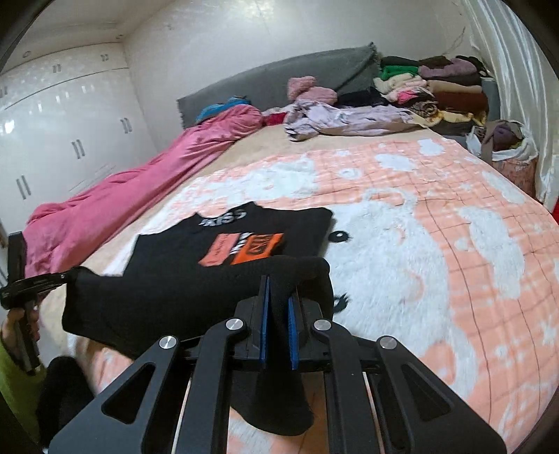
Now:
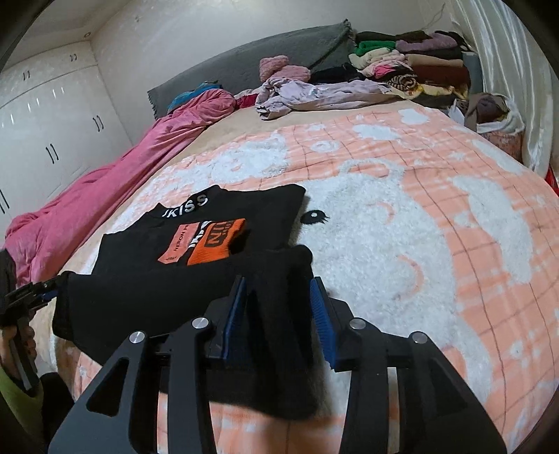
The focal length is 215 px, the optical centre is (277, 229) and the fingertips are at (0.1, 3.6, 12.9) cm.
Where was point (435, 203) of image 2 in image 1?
[440, 230]
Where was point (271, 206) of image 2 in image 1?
[304, 225]
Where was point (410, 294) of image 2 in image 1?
[413, 300]
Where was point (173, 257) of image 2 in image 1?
[215, 261]
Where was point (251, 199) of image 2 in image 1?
[285, 217]
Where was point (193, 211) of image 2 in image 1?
[231, 223]
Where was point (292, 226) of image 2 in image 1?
[321, 243]
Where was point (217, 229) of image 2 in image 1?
[258, 240]
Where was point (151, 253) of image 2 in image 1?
[191, 256]
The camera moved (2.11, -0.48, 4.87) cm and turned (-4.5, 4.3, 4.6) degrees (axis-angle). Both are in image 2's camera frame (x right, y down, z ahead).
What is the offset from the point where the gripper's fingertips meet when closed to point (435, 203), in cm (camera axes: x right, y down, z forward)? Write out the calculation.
In image 1: (440, 230)
Lens distortion: too large to triangulate
Depth by eye ≈ 19.4 cm
Right of the camera ≈ 17.9 cm
Down from the camera ≈ -3.0 cm
Offset = (right, down, depth) − fingertips = (17.9, -3.0, 19.4) − (0.1, 3.6, 12.9) = (17.8, -6.6, 6.5) cm
Between the fingers? no
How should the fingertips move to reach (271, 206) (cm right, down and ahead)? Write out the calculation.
In image 1: (304, 225)
Lens distortion: small
Corrected for the turn = (304, 225) rotated by (4.5, -4.3, -4.6) degrees = (287, 207)
Parallax in x = 287 − 271 = 16 px
Pixels from centre = 287 − 277 = 10 px
Depth = (focal length × move right − pixels from centre × move ahead) / parallax = (215 × 2.11 − 10 × 4.87) / 16 = (453.65 − 48.7) / 16 = 404.95 / 16 = 25.3 cm
Right of the camera = (x − centre x) × depth / focal length = (271 − 277) × 25.3 / 215 = -0.7 cm
Down from the camera = (y − centre y) × depth / focal length = (206 − 229) × 25.3 / 215 = -2.7 cm
Offset = (right, down, depth) − fingertips = (-0.7, -2.7, 25.3) − (0.1, 3.6, 12.9) = (-0.8, -6.3, 12.4) cm
Between the fingers? no
